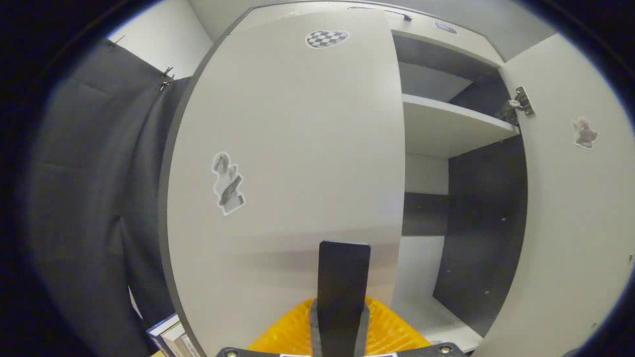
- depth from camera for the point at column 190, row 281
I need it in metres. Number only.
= 0.155
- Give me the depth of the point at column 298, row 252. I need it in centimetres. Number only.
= 15.4
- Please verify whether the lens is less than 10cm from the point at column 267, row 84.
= nope
